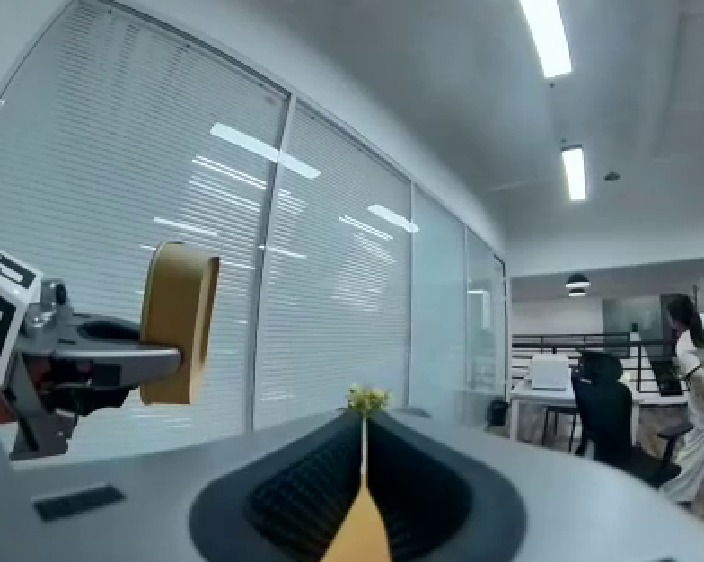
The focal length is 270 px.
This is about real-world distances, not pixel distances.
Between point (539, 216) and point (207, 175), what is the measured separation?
16.342ft

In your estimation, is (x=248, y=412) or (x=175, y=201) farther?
(x=248, y=412)

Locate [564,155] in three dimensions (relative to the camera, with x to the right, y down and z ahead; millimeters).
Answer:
(2027, -1197, 2030)

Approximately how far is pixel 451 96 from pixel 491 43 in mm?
702

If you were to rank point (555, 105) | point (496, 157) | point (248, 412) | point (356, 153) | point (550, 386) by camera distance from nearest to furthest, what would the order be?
point (248, 412), point (356, 153), point (550, 386), point (555, 105), point (496, 157)

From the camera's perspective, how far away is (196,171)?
0.899 metres

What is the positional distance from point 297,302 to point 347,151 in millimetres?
942

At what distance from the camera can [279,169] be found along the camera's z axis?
1.155 m

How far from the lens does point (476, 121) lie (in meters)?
2.749

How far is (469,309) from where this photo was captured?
2744 mm

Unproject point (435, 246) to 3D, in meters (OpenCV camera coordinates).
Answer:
(0.708, -0.289, 2.224)

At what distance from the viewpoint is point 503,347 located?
3.920 meters

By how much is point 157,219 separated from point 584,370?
2.109 metres

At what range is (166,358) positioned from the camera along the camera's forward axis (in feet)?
0.636

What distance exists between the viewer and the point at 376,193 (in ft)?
5.497

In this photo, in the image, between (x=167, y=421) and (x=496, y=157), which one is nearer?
(x=167, y=421)

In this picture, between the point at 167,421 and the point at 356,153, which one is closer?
the point at 167,421

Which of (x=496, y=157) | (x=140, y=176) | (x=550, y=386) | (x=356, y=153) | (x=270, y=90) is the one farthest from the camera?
(x=496, y=157)

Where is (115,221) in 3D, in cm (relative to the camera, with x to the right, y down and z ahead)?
(-75.3, -18.4, 69.8)

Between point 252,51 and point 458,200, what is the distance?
238.9 cm

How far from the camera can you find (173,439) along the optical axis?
772mm

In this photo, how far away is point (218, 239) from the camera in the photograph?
3.141 feet

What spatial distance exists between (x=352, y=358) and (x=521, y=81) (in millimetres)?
3095
